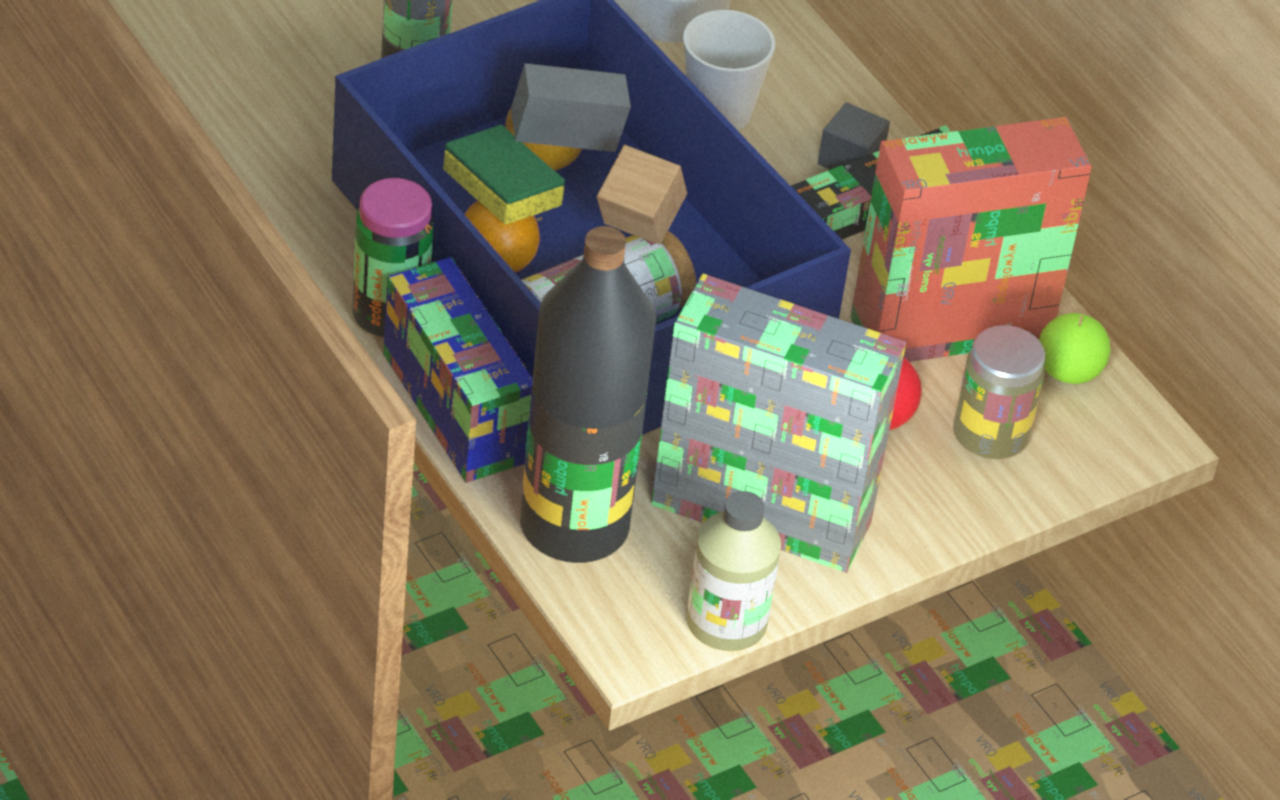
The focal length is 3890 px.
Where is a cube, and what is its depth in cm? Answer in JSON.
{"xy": [851, 136], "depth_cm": 336.6}
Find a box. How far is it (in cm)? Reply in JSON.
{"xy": [458, 368], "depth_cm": 306.8}
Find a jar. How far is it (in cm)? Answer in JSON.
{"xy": [999, 392], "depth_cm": 311.5}
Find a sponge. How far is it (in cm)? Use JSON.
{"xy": [503, 174], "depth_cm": 321.7}
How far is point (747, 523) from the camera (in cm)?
293.0
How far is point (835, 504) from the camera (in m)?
3.028
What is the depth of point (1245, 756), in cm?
379.3
